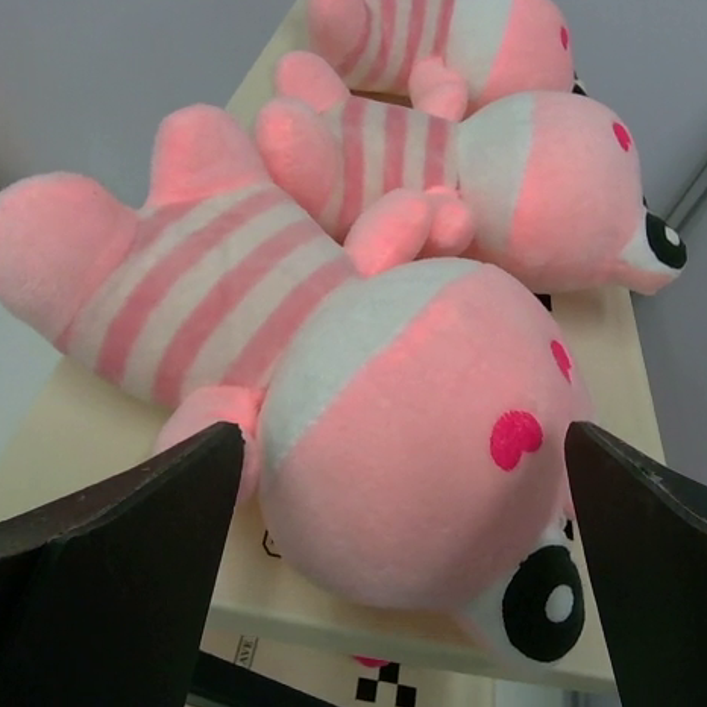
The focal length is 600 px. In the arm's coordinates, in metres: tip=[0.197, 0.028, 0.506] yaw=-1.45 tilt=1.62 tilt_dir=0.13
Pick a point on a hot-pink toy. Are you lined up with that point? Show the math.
Hot-pink toy: at (458, 49)
Going straight down, the gripper lands at: (402, 429)
Offset right in the picture ≈ 0.032 m
Offset up in the picture ≈ 0.282 m
Picture right, in the arm's axes = (cos(yaw), sin(yaw)) = (cos(-1.45), sin(-1.45)) = (0.121, -0.993)
Picture up, in the arm's axes = (-sin(yaw), cos(yaw)) = (0.993, 0.121)
Move = offset right * picture right + offset up * picture up = 0.032 * (0.121, -0.993) + 0.282 * (0.993, 0.121) = (0.284, 0.002) m
Goal = tip + move = (0.197, 0.028) + (0.284, 0.002) = (0.481, 0.030) m
Distance to move = sqrt(0.284^2 + 0.002^2) = 0.284 m
Lined up (within 0.02 m)? 0.284 >= 0.02, so no
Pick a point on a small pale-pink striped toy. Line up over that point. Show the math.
Small pale-pink striped toy: at (533, 184)
Going straight down, the gripper lands at: (402, 429)
Offset right in the picture ≈ 0.047 m
Offset up in the picture ≈ 0.115 m
Picture right, in the arm's axes = (cos(yaw), sin(yaw)) = (cos(-1.45), sin(-1.45)) = (0.121, -0.993)
Picture up, in the arm's axes = (-sin(yaw), cos(yaw)) = (0.993, 0.121)
Move = offset right * picture right + offset up * picture up = 0.047 * (0.121, -0.993) + 0.115 * (0.993, 0.121) = (0.120, -0.033) m
Goal = tip + move = (0.197, 0.028) + (0.120, -0.033) = (0.317, -0.005) m
Distance to move = sqrt(0.120^2 + (-0.033)^2) = 0.124 m
Lined up to begin with (within 0.02 m)? 0.124 >= 0.02, so no
